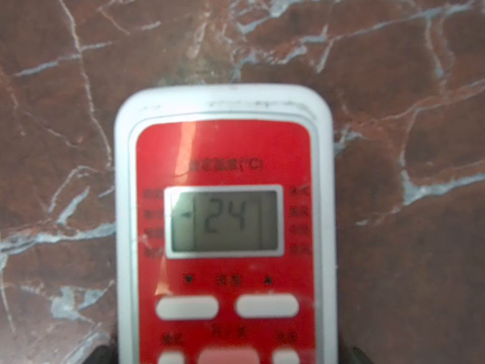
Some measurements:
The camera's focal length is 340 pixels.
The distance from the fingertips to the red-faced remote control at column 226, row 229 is 4 centimetres.
